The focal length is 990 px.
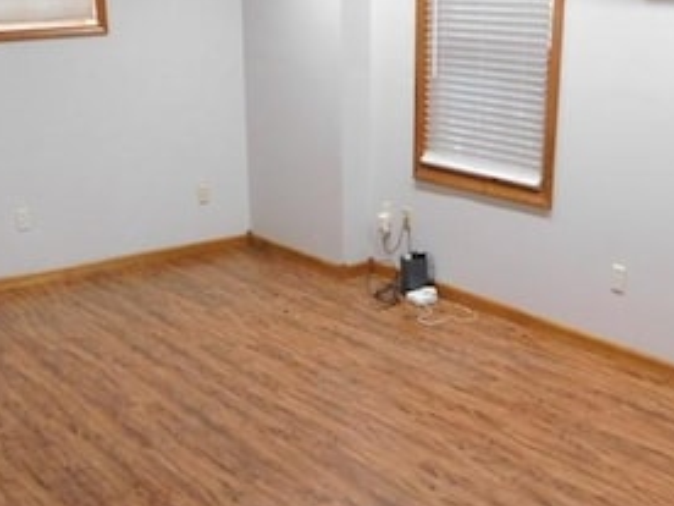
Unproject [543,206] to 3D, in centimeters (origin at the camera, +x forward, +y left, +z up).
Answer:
(486, -100, 21)

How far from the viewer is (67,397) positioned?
424 centimetres

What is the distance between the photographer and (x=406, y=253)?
5.76 metres

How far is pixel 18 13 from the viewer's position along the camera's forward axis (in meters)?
5.61

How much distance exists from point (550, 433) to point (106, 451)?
1739 millimetres

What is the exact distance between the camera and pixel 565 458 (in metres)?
3.66

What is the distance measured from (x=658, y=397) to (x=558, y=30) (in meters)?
1.71

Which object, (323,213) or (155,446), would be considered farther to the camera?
(323,213)

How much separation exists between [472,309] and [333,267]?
3.28 ft

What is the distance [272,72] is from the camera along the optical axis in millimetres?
6189

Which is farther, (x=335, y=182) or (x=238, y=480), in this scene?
(x=335, y=182)

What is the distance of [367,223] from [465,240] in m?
0.79

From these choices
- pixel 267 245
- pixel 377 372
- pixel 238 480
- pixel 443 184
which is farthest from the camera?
pixel 267 245

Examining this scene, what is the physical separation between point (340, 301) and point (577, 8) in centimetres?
196

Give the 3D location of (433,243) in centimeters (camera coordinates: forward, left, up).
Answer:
(557, -54, 4)

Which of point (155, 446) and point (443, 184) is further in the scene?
point (443, 184)

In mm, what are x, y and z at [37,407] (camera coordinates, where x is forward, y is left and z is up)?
(4145, 1277, -657)

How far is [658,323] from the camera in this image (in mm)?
4402

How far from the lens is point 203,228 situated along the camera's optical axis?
6.49 meters

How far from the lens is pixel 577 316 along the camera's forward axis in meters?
4.79

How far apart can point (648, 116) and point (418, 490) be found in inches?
76.9

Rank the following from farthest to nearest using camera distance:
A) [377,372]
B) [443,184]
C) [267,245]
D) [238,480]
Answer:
[267,245]
[443,184]
[377,372]
[238,480]

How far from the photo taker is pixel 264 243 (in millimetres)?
6570
